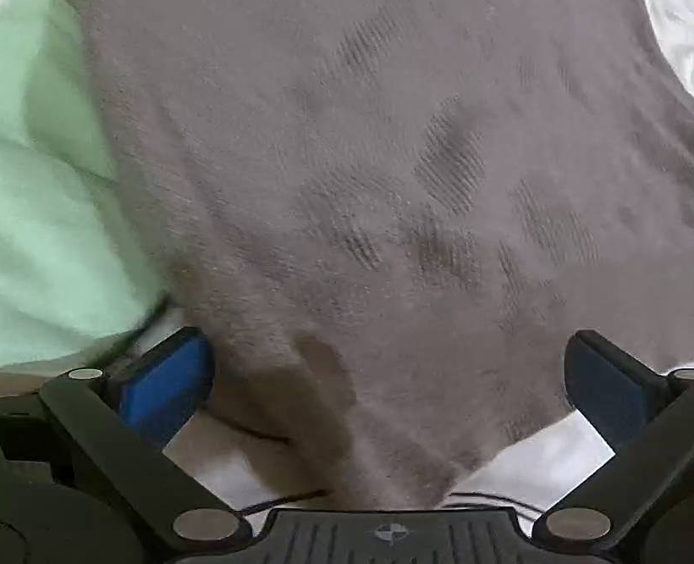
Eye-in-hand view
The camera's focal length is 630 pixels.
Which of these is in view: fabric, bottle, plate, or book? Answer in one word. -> Fabric
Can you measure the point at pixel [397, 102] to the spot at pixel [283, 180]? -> 0.068 m
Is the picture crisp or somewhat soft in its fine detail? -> The picture is somewhat soft, with fine detail smeared in places.
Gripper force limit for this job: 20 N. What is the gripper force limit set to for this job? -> 20 N
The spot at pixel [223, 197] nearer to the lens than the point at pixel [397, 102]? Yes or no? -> yes
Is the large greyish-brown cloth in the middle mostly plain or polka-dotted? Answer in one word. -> Plain
